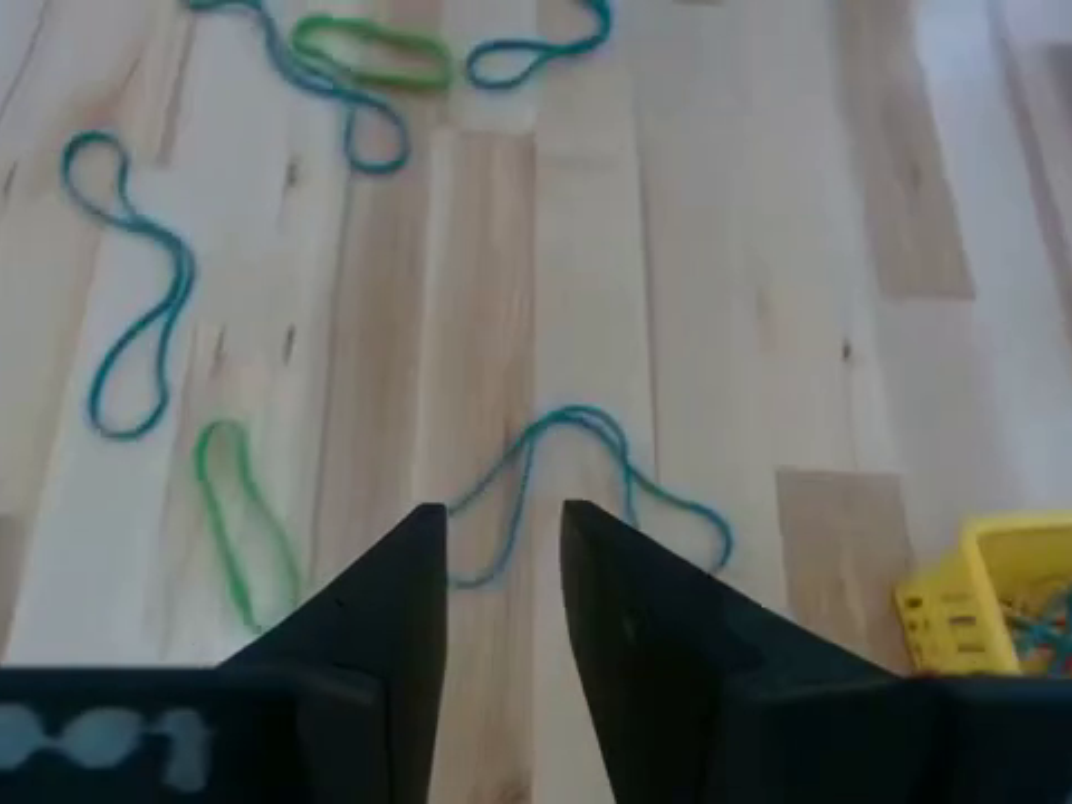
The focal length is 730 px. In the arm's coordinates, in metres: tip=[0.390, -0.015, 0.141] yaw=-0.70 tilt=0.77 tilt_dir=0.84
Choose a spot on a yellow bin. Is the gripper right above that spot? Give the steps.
Yellow bin: pixel (1023, 548)
Going straight down, the gripper lands at: (466, 645)
Gap right in the picture ≈ 0.162 m
Gap up in the picture ≈ 0.022 m
Picture right, in the arm's axes = (cos(yaw), sin(yaw)) = (cos(-0.70), sin(-0.70)) = (0.765, -0.644)
Picture up, in the arm's axes = (-sin(yaw), cos(yaw)) = (0.644, 0.765)
Move = gap right × picture right + gap up × picture up = 0.162 × (0.765, -0.644) + 0.022 × (0.644, 0.765) = (0.138, -0.087) m
Target = tip + move = (0.390, -0.015) + (0.138, -0.087) = (0.528, -0.102) m
Distance to move = √(0.138² + (-0.087)²) = 0.163 m
Lined up (within 0.02 m)? 0.163 ≥ 0.02, so no
